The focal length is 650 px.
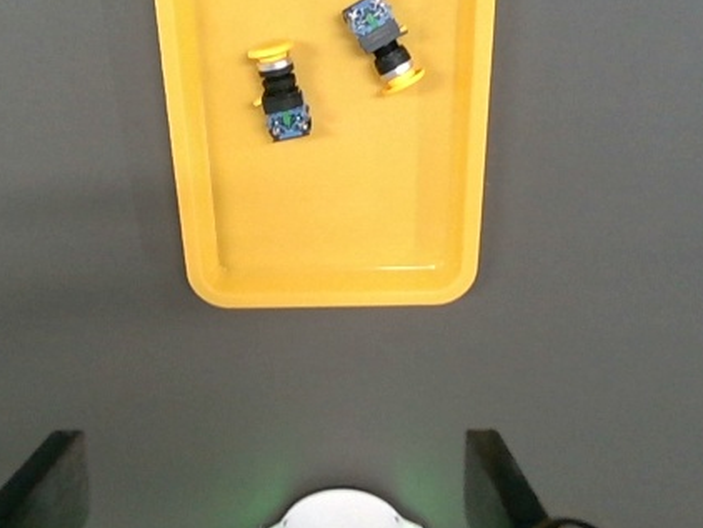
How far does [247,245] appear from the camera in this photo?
61.0cm

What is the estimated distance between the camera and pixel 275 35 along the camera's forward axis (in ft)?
1.735

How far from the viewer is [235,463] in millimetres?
724

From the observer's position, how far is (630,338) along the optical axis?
0.668m

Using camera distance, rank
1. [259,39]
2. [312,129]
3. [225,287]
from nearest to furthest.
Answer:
[259,39]
[312,129]
[225,287]

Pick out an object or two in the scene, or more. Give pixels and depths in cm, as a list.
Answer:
- tray (319, 225): 60.5 cm

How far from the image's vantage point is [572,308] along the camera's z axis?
65.2cm

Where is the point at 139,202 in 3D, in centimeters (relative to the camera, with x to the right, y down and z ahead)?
(-19.9, -5.8, 58.8)

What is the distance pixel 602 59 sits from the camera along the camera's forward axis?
1.801 ft

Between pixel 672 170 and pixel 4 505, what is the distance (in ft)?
1.990

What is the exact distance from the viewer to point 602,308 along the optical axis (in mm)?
653

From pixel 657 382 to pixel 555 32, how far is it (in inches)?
14.90

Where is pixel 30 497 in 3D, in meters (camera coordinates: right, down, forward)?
(-0.062, 0.045, 0.122)

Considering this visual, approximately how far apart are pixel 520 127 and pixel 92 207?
398 mm

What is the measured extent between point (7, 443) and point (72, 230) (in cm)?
28.2

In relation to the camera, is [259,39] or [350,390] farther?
[350,390]

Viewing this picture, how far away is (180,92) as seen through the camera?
0.521 metres

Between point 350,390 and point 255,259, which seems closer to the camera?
point 255,259
